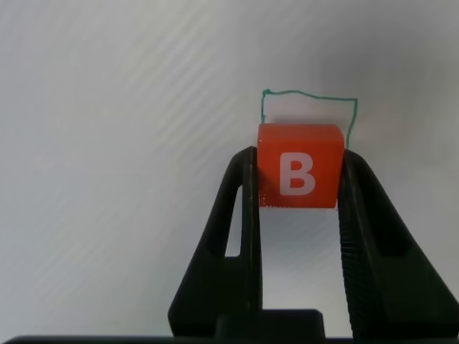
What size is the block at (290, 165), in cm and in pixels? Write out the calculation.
True size ~ 3.0 cm
Edge pixels: (257, 165), (340, 166)
Size in pixels = sqrt((340 - 257)**2 + (166 - 165)**2) = 83 px
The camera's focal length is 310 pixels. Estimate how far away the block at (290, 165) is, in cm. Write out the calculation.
Distance from the camera = focal length * true size / size in pixels = 310 * 3.0 / 83 = 11.2 cm
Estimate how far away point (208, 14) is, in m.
0.115
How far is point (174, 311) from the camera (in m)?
0.067
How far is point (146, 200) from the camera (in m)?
0.149
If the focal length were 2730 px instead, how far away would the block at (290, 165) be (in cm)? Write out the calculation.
Distance from the camera = focal length * true size / size in pixels = 2730 * 3.0 / 83 = 98.7 cm
